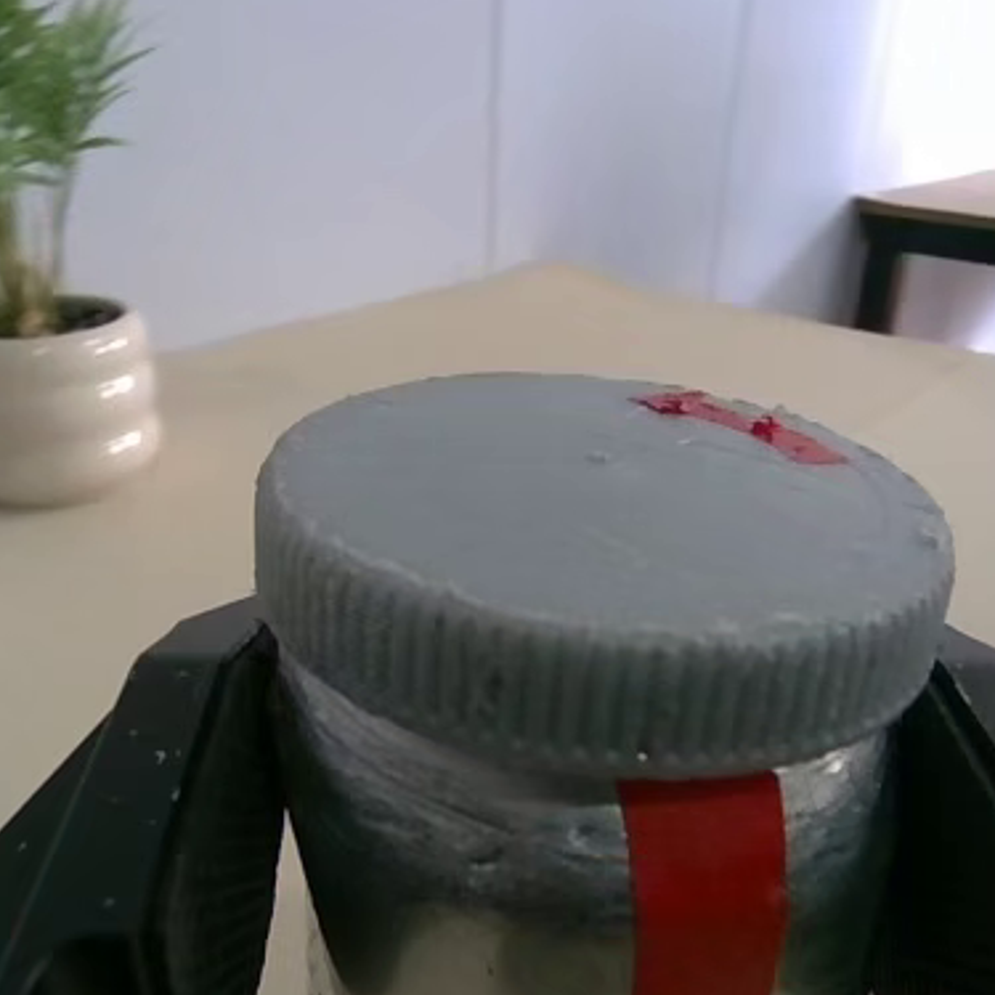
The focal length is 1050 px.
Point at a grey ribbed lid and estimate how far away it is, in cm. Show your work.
Position in the image: (534, 569)
Edge pixels: (257, 537), (943, 613)
Apparent span = √((943 - 257)² + (613 - 537)²) = 690 px
Physical span ≈ 4.5 cm
Depth = focal length × physical span / apparent span = 1050 × 4.5 / 690 = 6.8 cm
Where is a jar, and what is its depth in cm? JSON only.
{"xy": [611, 630], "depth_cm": 5.9}
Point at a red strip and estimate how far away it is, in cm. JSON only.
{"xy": [709, 908], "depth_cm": 6.4}
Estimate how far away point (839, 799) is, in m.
0.067
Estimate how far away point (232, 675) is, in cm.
7.8
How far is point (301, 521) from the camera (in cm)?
6.8
